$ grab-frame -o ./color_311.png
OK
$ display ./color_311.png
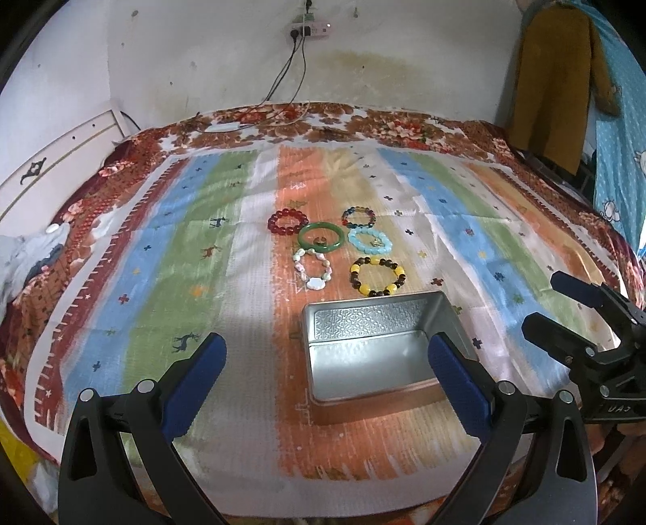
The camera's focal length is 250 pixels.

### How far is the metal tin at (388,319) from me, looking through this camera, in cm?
24.4 cm

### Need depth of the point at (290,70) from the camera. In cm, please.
81.1 cm

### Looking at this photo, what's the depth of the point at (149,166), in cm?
61.3 cm

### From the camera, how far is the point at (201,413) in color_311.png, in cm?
18.3 cm

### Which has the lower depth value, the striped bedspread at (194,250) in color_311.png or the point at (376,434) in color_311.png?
The point at (376,434) in color_311.png

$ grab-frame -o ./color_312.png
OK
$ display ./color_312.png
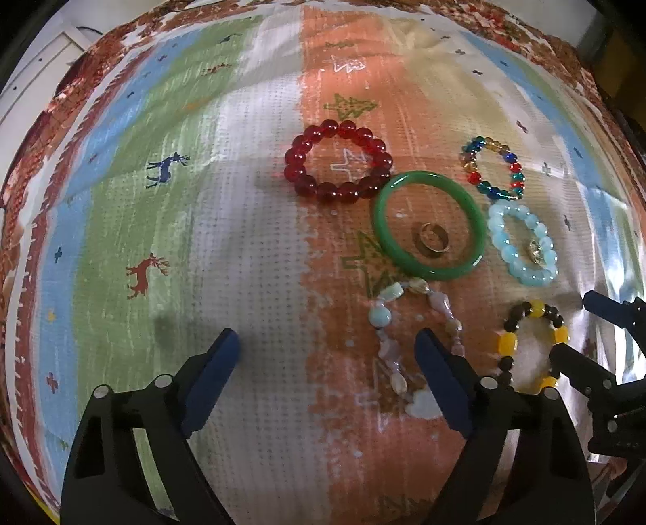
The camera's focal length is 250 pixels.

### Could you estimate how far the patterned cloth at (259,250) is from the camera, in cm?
12.8 cm

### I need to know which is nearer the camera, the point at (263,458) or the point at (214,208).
The point at (263,458)

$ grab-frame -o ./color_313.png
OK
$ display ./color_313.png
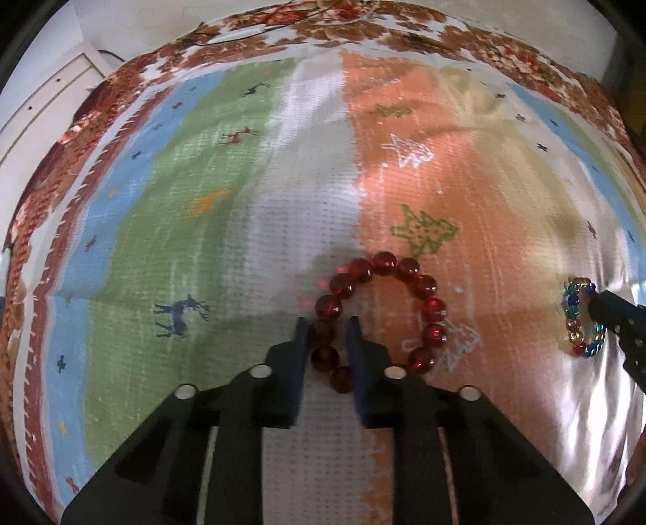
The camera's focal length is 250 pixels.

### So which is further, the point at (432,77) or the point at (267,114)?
The point at (432,77)

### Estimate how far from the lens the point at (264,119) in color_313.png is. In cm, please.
19.6 cm

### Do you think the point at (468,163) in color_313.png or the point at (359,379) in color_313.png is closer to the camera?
The point at (359,379) in color_313.png

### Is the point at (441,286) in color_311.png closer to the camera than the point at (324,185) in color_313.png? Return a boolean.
False

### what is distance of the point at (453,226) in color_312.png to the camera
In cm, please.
13.8 cm

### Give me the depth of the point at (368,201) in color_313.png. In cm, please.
14.5 cm

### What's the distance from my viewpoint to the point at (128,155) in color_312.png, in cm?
14.9 cm

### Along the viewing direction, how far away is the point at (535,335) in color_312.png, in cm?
11.7 cm

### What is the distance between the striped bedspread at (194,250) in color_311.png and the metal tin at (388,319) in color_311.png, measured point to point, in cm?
30.3 cm

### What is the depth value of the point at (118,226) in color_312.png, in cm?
12.9 cm

